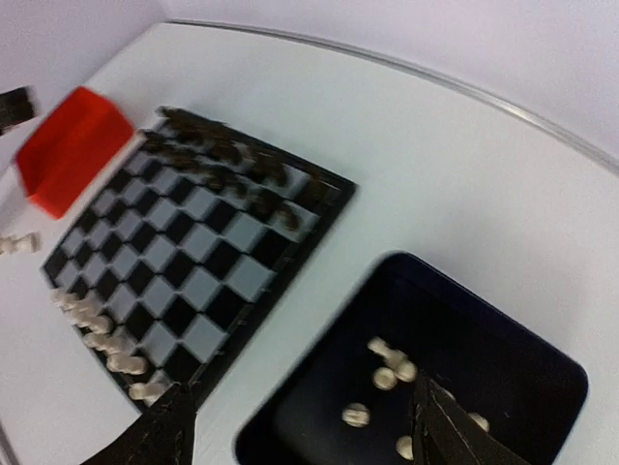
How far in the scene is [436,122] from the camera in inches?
13.13

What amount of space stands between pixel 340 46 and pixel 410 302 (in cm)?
39.7

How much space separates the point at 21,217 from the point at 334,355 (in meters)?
0.534

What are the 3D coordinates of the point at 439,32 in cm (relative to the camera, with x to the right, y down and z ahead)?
(17.5, -25.7, 34.9)

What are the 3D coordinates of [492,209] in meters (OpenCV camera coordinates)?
(0.178, -0.022, 0.276)

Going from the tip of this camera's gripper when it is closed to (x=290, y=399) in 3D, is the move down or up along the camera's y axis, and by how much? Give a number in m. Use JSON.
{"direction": "down", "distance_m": 0.078}

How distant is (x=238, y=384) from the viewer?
0.252 m

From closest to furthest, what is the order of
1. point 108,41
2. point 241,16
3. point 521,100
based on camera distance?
1. point 521,100
2. point 241,16
3. point 108,41

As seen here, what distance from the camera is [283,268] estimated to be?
0.275 meters

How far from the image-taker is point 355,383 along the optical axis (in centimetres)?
23.5

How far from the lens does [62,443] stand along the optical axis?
24.4cm

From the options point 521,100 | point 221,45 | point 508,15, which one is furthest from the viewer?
point 221,45

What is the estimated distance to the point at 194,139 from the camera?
1.193ft

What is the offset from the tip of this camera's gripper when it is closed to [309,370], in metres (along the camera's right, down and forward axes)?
(0.006, 0.055, 0.153)

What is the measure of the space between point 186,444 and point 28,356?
38.6 cm

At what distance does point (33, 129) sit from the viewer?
529 mm

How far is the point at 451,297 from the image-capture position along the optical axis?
226mm

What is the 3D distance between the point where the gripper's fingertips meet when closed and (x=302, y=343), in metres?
0.169

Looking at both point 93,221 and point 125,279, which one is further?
point 93,221

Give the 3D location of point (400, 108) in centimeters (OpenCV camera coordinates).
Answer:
(11.2, -14.3, 35.2)

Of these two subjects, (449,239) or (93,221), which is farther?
(93,221)

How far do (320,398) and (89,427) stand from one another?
241 mm

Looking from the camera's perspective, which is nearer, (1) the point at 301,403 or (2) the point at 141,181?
(1) the point at 301,403

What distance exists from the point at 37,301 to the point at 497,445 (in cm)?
47.9

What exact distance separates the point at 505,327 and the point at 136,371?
0.956 ft

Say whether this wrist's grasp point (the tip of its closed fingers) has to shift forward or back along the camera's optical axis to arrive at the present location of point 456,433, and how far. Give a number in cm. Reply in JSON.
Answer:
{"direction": "back", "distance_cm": 3.0}

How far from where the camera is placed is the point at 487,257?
0.259 m
